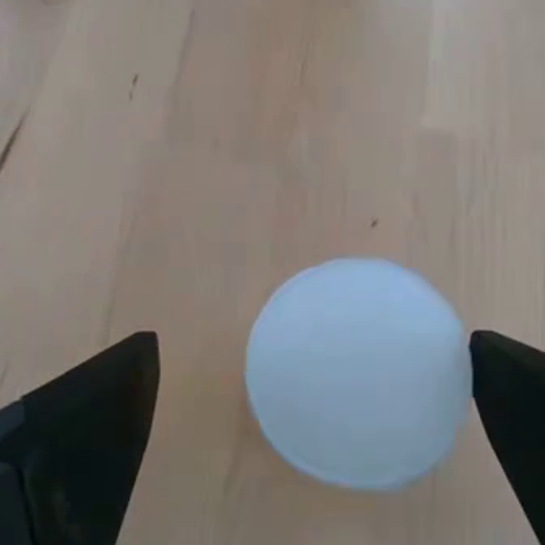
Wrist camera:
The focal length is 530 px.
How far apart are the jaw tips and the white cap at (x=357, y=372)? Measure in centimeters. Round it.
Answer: 1 centimeter
